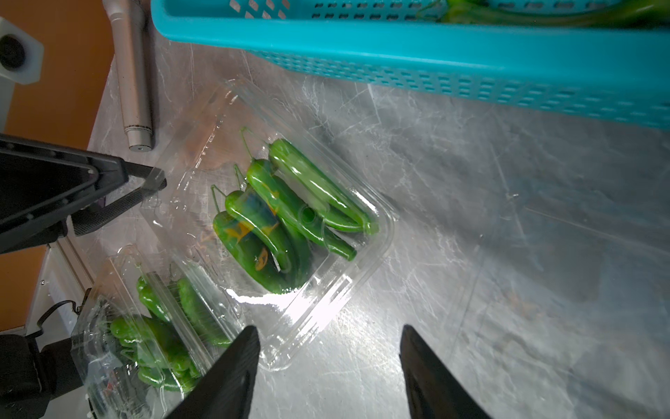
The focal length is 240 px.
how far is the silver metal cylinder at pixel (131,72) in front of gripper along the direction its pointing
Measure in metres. 0.303 metres
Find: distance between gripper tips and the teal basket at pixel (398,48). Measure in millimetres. 107 millimetres
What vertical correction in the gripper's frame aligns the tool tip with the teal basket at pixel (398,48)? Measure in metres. up 0.097 metres
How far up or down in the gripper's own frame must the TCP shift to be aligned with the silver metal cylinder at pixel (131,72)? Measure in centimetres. up 9.6 centimetres
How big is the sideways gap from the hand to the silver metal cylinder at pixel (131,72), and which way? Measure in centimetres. left 27.6 centimetres
